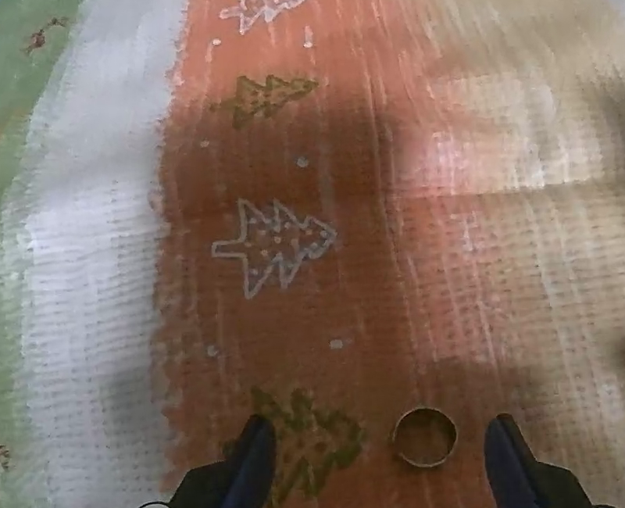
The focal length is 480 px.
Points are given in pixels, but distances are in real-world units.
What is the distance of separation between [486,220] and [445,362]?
5.0 cm

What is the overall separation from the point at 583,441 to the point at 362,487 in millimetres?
70

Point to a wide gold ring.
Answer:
(423, 438)

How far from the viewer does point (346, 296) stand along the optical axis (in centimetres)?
15.1

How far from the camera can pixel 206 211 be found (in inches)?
6.63

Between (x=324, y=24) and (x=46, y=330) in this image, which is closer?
(x=46, y=330)

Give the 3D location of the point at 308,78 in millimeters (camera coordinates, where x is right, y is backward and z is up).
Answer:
(-3, -186, 71)

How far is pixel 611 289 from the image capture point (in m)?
0.138

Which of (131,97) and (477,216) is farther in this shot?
(131,97)

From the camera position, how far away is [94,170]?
18.3 cm

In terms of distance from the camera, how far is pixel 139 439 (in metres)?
0.141

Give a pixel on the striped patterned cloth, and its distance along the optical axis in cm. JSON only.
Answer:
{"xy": [294, 68], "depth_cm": 19.0}

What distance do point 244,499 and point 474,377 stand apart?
3.12 inches

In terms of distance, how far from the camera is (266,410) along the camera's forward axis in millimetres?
139

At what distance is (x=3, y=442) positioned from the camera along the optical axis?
151 mm

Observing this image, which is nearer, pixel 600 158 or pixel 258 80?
pixel 600 158

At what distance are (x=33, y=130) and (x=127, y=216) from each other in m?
0.089

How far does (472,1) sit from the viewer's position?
193mm

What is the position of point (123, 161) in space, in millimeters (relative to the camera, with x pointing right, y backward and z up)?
(-77, -182, 38)
